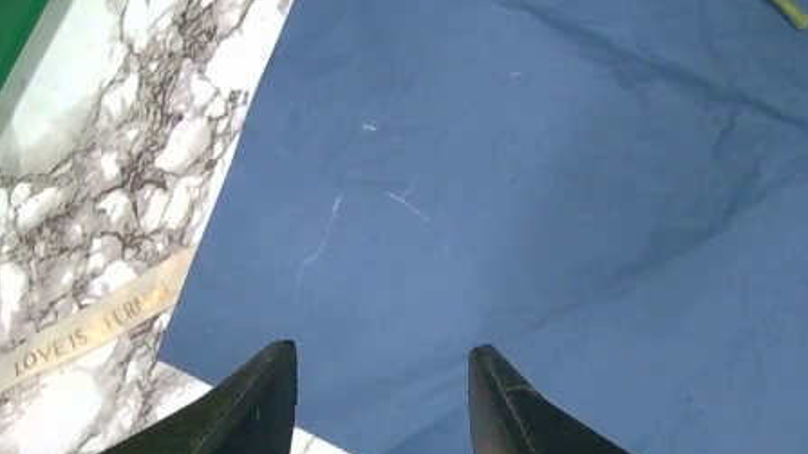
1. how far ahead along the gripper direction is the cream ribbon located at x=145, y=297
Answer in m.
approximately 0.178 m
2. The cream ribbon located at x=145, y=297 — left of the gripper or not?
yes
